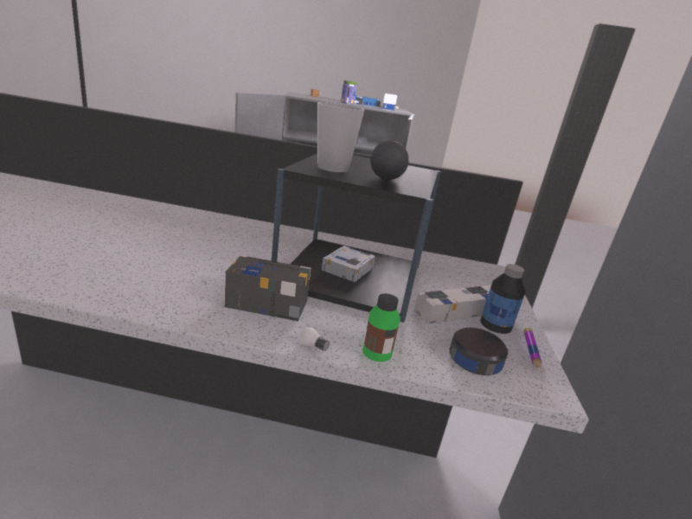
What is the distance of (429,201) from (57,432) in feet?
4.920

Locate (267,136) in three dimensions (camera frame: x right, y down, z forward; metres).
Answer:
(-0.410, -0.646, 2.211)

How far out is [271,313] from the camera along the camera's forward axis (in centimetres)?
70.3

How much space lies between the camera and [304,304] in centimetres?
74.3

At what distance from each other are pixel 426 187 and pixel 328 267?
0.836ft

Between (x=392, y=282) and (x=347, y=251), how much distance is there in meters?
0.119

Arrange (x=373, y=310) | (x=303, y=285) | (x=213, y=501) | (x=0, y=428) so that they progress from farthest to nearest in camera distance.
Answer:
(x=0, y=428), (x=213, y=501), (x=303, y=285), (x=373, y=310)

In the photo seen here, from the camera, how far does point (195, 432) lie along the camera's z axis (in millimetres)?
1498

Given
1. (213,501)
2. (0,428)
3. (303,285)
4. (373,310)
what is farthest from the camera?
(0,428)

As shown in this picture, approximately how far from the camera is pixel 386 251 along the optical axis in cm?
103.9

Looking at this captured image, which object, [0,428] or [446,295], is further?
[0,428]

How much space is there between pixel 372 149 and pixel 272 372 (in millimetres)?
1392

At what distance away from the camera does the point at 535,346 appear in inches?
27.80

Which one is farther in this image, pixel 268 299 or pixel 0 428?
pixel 0 428

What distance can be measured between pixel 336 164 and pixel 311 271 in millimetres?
227

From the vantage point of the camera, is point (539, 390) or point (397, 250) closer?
point (539, 390)

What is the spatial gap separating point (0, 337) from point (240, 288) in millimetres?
1739

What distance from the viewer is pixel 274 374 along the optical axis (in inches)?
59.42

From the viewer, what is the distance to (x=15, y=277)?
0.705 m

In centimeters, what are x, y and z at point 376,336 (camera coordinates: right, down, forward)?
(4.5, 11.2, 61.7)

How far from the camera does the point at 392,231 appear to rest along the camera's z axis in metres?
1.236

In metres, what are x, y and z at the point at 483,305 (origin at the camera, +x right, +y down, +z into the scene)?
(0.260, 0.087, 0.796)

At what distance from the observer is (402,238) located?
1.239 metres
